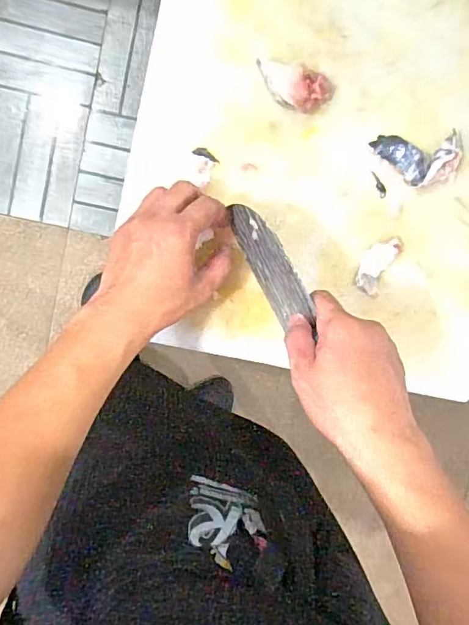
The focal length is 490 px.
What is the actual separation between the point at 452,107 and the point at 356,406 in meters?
0.36

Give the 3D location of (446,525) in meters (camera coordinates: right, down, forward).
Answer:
(0.137, 0.138, 0.315)

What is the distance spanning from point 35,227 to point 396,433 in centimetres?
111.0

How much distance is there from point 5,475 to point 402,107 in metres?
0.49

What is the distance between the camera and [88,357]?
353mm

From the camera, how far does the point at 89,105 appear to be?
1239 mm

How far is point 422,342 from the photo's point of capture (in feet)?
1.68

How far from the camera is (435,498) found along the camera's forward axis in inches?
12.73

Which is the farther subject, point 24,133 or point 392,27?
point 24,133

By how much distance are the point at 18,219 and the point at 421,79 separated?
39.97 inches

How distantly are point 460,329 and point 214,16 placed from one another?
398 mm

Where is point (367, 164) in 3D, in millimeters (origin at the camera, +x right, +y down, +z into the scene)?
(134, -149, 493)

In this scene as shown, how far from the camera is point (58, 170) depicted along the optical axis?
1236 millimetres

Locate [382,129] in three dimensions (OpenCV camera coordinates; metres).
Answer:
(0.150, -0.186, 0.494)

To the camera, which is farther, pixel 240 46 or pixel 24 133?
pixel 24 133

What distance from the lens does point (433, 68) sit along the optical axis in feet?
1.70

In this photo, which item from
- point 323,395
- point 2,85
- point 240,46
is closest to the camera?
point 323,395

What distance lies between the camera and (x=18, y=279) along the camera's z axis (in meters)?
1.24

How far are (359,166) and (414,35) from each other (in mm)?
160

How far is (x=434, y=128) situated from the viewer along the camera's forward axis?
0.51m

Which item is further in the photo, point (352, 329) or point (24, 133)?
point (24, 133)

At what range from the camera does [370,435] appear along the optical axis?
1.105 ft

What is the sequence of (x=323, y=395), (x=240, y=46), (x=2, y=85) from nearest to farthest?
1. (x=323, y=395)
2. (x=240, y=46)
3. (x=2, y=85)
